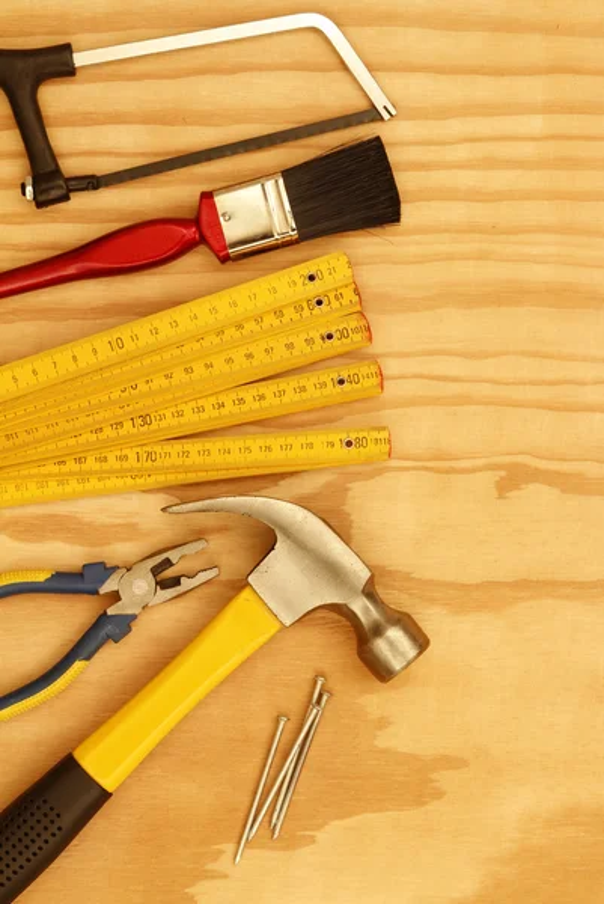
Please report the distance between the lens and the steel nail seen at x=292, y=766.
=> 72.3 centimetres
What is the distance between the camera and the hammer head seen at x=321, y=580?
=> 69.9 centimetres
In this image, is pixel x=137, y=538 over 150 centimetres away from the camera? True or false?
=> False
Depth estimate for the hacksaw metal frame seen at x=67, y=64, please.
=> 71.0 centimetres
distance from the hammer head seen at x=321, y=580 to the yellow hammer handle seen at x=176, y=690?
=> 8.5 centimetres
From where this photo was taken, how far away is the yellow hammer handle seen at x=176, y=690?
=> 69.5 centimetres
